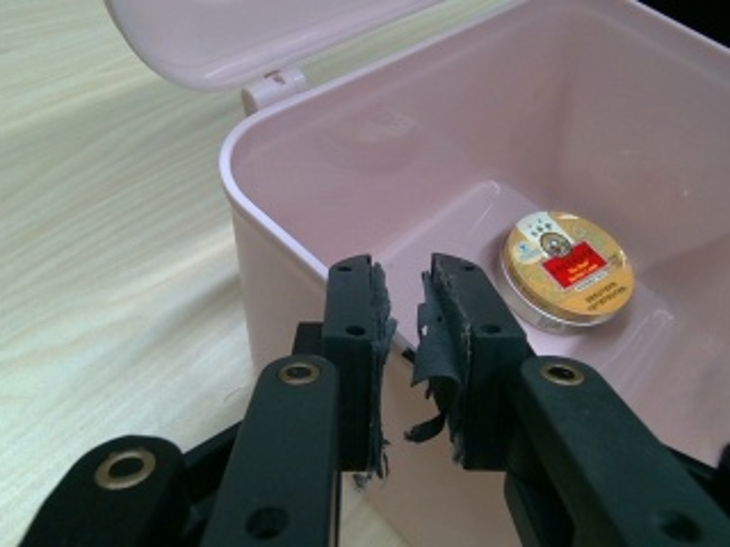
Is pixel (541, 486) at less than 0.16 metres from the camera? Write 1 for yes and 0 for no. 1
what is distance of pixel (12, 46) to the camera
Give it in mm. Its depth is about 345 millimetres.
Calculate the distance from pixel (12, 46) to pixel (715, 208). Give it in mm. Estimated: 454 millimetres.
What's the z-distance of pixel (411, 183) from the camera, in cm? 25.4 centimetres.
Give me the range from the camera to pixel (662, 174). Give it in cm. It's 25.5 centimetres away.
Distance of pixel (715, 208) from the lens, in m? 0.246 metres, roughly.
